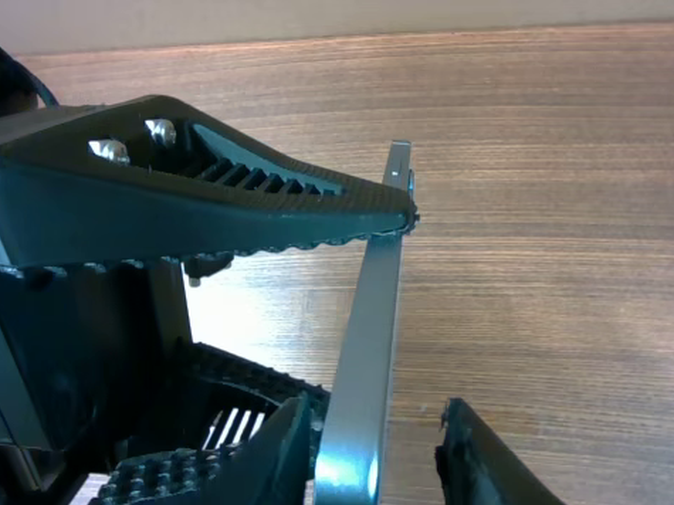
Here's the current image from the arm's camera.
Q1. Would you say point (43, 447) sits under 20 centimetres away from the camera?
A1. yes

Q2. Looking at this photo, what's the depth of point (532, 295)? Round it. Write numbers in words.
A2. thirty-six centimetres

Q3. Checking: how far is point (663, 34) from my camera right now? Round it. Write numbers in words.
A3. forty-two centimetres

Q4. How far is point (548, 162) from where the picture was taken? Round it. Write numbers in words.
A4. forty centimetres

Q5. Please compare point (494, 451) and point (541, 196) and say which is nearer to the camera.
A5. point (494, 451)

